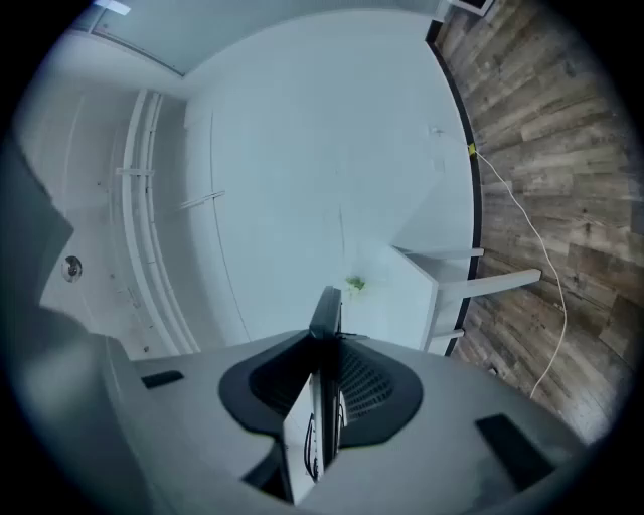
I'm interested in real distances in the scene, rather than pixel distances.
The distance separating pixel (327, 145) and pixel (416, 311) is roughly 117.8 centimetres.
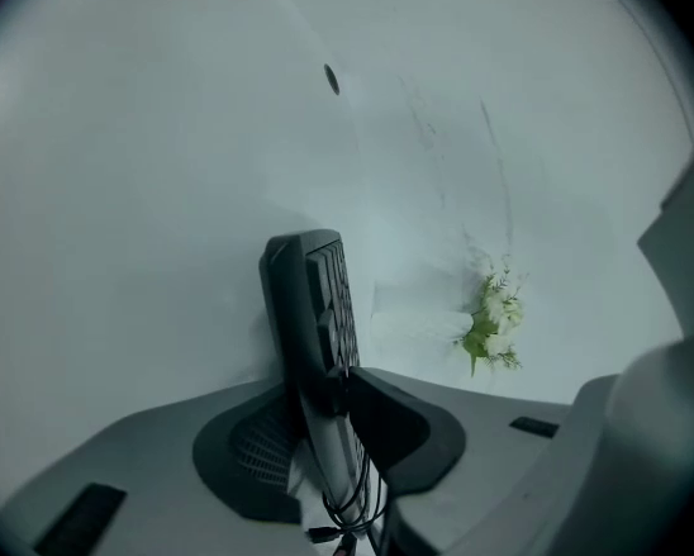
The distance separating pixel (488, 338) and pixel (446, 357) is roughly 17.9 centimetres.
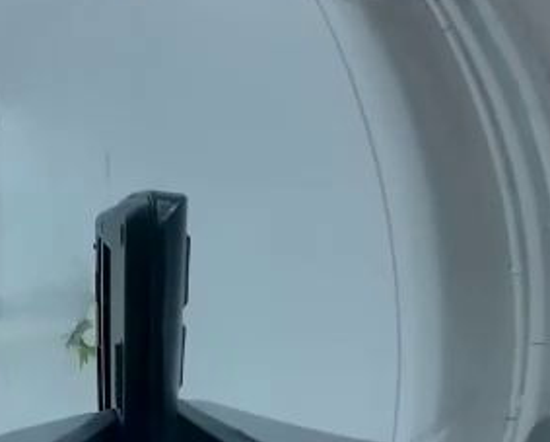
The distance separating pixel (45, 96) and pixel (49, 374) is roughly 82.9 centimetres.
